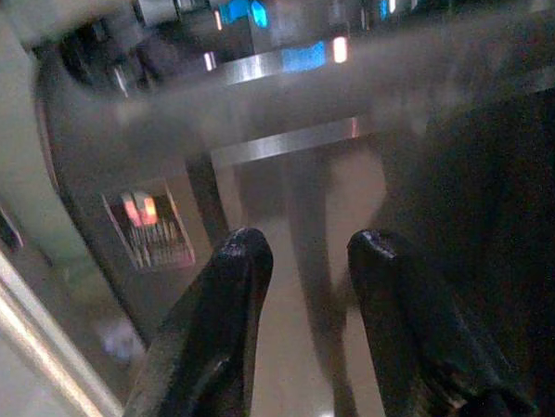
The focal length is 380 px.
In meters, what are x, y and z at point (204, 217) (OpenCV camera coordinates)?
(-0.051, 0.007, 0.265)

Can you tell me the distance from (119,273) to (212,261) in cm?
23.5

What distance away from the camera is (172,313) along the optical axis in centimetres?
7.0

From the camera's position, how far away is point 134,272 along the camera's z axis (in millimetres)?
290

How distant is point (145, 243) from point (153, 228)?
0.59 inches

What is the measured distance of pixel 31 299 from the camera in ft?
0.85

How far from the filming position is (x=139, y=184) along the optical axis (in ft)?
0.83

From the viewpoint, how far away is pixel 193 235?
0.895 feet

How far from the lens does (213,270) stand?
7.6 cm

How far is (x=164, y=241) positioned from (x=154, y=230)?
1.1cm

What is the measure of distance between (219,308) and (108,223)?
22.9 centimetres

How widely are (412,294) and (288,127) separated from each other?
0.18 meters

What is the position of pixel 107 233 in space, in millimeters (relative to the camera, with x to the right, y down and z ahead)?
(-122, 18, 271)

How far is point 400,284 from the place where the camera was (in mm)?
72

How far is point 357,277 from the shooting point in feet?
0.35

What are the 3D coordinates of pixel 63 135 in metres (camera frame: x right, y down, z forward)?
(-0.135, -0.046, 0.239)

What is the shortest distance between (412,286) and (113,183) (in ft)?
0.75

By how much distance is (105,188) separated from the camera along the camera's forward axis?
0.26 meters
